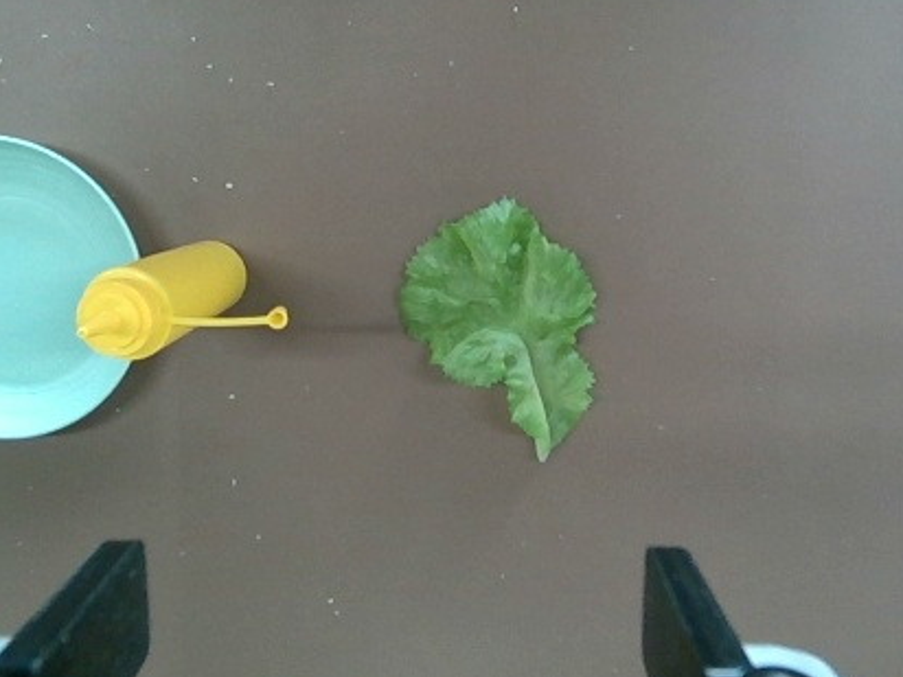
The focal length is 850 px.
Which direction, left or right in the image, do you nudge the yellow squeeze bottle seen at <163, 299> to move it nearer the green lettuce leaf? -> right
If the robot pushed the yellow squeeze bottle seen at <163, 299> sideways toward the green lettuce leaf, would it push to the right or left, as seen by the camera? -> right
